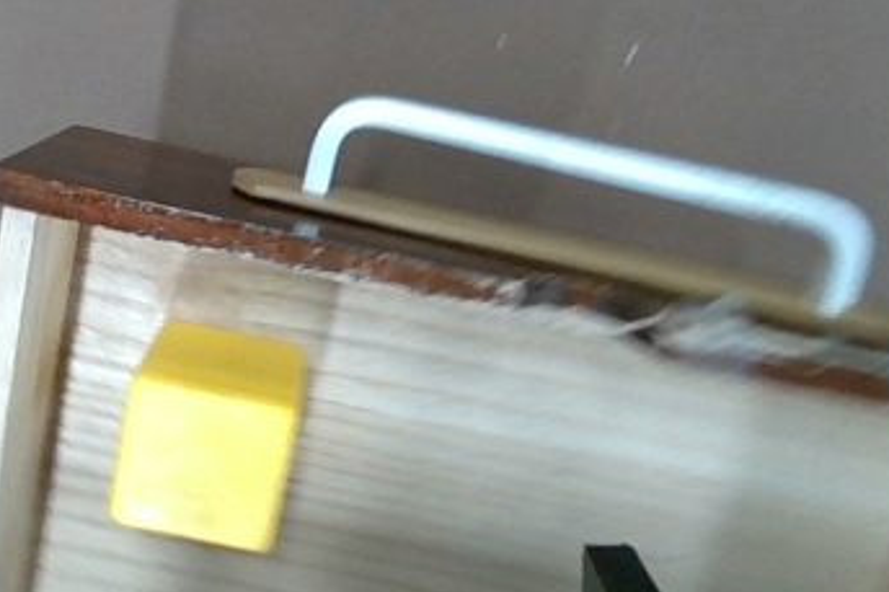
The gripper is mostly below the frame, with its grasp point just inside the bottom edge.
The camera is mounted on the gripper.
With depth held fixed, what translation aligns the gripper with the white loop handle in millimetres? No need to be exact.
=> right 143, up 42
Relative to the gripper, how far over to the left or right is the yellow block in millimetres? No need to be exact.
=> left 28
Approach-axis distance from fingertips to the white loop handle, please. Report lengths in millimetres. No need to be exact. Just the number.
=> 187
remaining TCP advance to the yellow block in millimetres? No need to be exact. Just the number.
=> 119
